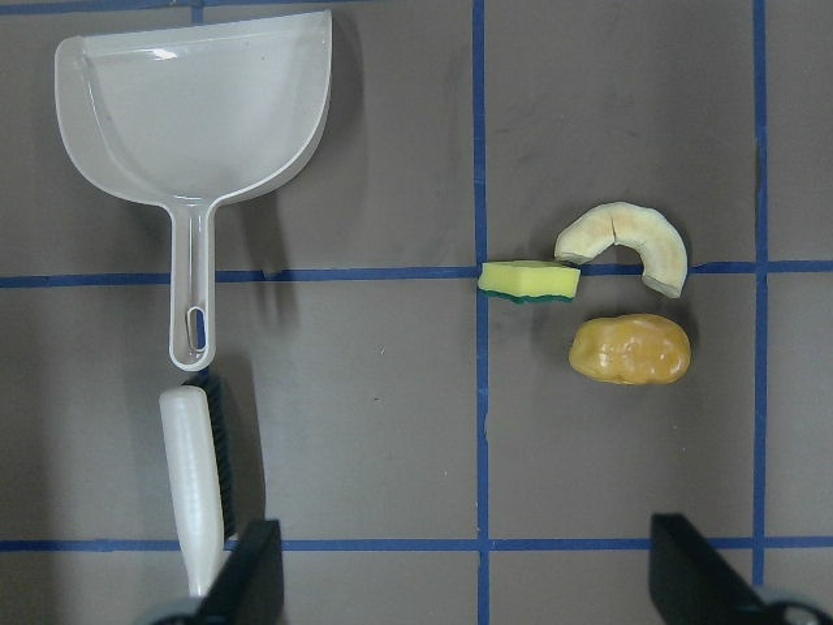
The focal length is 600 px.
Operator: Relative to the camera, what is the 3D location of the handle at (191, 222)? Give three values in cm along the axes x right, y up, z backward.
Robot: -17.1, 7.0, -45.6
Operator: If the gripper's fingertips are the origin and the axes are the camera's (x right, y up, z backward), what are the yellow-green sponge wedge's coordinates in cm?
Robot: 6.6, 8.4, -31.2
